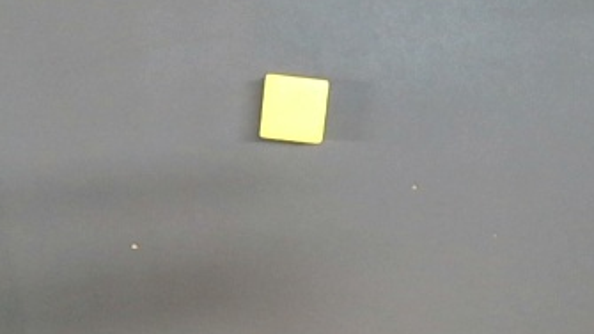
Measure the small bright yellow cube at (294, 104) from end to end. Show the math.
Physical size ~ 5.0 cm
Opposite edges: (291, 140), (298, 76)
Size in pixels = sqrt((298 - 291)**2 + (140 - 76)**2) = 64 px
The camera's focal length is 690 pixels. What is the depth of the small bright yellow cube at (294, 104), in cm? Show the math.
Depth = focal length * physical size / size in pixels = 690 * 5.0 / 64 = 53.9 cm
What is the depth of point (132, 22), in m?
0.569
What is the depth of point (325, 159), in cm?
58.4
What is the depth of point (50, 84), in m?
0.578
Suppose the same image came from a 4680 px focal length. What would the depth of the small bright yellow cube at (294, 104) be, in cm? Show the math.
Depth = focal length * physical size / size in pixels = 4680 * 5.0 / 64 = 365.6 cm
